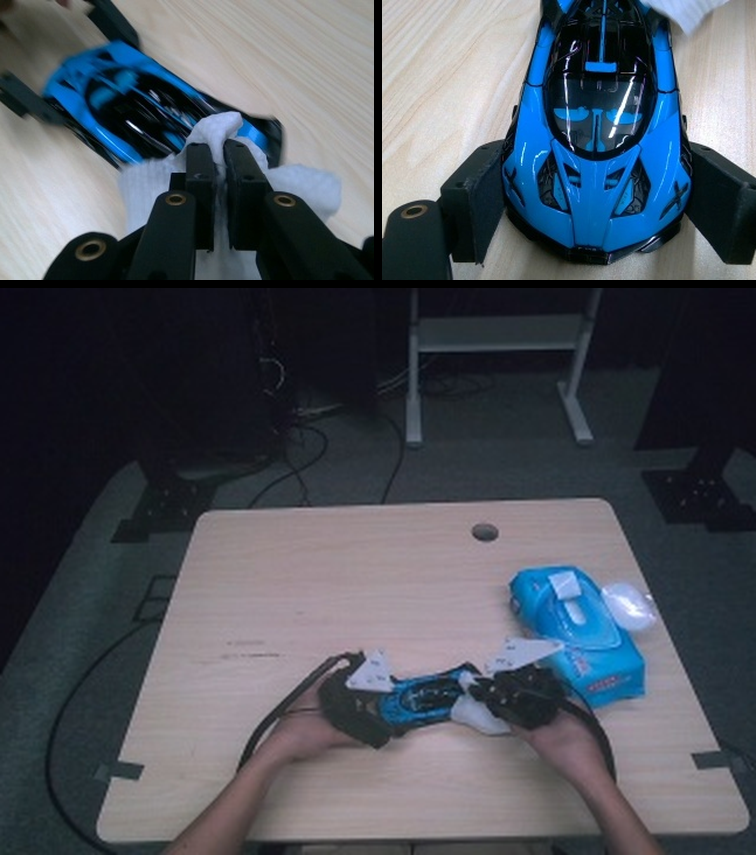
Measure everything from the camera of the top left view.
(1) Tell me the distance between the camera and the spot at pixel (17, 161). Measure in cm.
Solution: 14.9
(2) What is the depth value of the spot at pixel (70, 104)? Measure in cm.
Solution: 14.2
(3) Give me the depth of the white wipe near (216, 132). Measure in cm.
Solution: 9.6
(4) Estimate the camera's range to the spot at pixel (249, 214). Measure in cm.
Solution: 7.2
